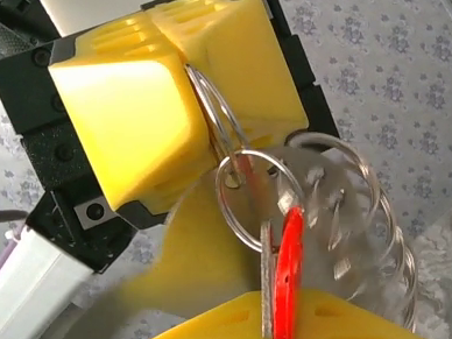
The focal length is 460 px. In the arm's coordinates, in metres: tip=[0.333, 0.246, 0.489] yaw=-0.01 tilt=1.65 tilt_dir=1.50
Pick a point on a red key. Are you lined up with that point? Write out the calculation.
Red key: pixel (287, 259)
Spot straight below the gripper: (280, 314)
Offset right in the image ~ 0.012 m
Offset up in the image ~ -0.009 m (measured in the arm's xy plane; from this camera angle, the point appears above the landing spot)
Image right, in the arm's axes = (cos(yaw), sin(yaw)) = (cos(-0.01), sin(-0.01)) = (1.000, -0.010)
Image up, in the arm's axes = (-sin(yaw), cos(yaw)) = (0.010, 1.000)
Move = offset right * image right + offset up * image up = 0.012 * (1.000, -0.010) + (-0.009) * (0.010, 1.000) = (0.012, -0.009) m
Goal = tip + move = (0.333, 0.246) + (0.012, -0.009) = (0.345, 0.237) m
Distance to move = sqrt(0.012**2 + (-0.009)**2) = 0.015 m
Lined up (within 0.02 m)? 0.015 < 0.02, so yes
